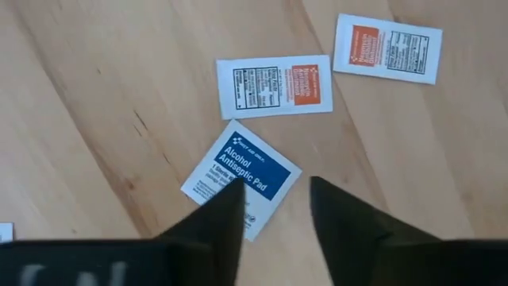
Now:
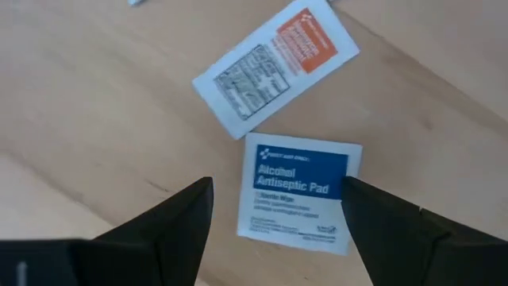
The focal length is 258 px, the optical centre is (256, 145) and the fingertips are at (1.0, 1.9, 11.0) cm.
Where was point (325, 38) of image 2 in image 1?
[318, 90]
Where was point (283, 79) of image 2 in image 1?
[278, 99]
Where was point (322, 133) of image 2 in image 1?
[281, 148]
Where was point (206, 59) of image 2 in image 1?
[235, 53]
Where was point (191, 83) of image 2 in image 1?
[216, 61]
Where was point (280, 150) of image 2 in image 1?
[248, 144]
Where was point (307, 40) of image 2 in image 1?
[306, 83]
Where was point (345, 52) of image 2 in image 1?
[324, 106]
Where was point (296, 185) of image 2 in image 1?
[246, 174]
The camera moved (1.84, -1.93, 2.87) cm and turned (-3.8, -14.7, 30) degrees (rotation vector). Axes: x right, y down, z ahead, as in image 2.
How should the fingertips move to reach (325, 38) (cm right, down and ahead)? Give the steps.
Same point in image 1: (318, 90)
Lens distortion: small
Corrected for the turn = (318, 90) rotated by (3.8, 14.7, -30) degrees = (347, 23)
Disparity in x = 347 − 325 = 22 px
Pixels from centre = 347 − 256 = 91 px
Depth = (focal length × move right − pixels from centre × move ahead) / disparity = (258 × 1.84 − 91 × 2.87) / 22 = (474.72 − 261.17) / 22 = 213.55 / 22 = 9.7 cm
Right of the camera = (x − centre x) × depth / focal length = (325 − 256) × 9.7 / 258 = 2.6 cm
Down from the camera = (y − centre y) × depth / focal length = (38 − 145) × 9.7 / 258 = -4.0 cm
From the fingertips = (right, down, depth) − fingertips = (2.6, -4.0, 9.7) − (1.0, 1.9, 11.0) = (1.6, -5.9, -1.3) cm
Would closing now pinch that exact spot? no
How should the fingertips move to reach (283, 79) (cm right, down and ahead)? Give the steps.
Same point in image 1: (278, 99)
Lens distortion: small
Corrected for the turn = (278, 99) rotated by (3.8, 14.7, -30) degrees = (313, 57)
Disparity in x = 313 − 283 = 30 px
Pixels from centre = 313 − 256 = 57 px
Depth = (focal length × move right − pixels from centre × move ahead) / disparity = (258 × 1.84 − 57 × 2.87) / 30 = (474.72 − 163.59) / 30 = 311.13 / 30 = 10.4 cm
Right of the camera = (x − centre x) × depth / focal length = (283 − 256) × 10.4 / 258 = 1.1 cm
Down from the camera = (y − centre y) × depth / focal length = (79 − 145) × 10.4 / 258 = -2.7 cm
From the fingertips = (right, down, depth) − fingertips = (1.1, -2.7, 10.4) − (1.0, 1.9, 11.0) = (0.1, -4.6, -0.6) cm
Would closing now pinch that exact spot? no
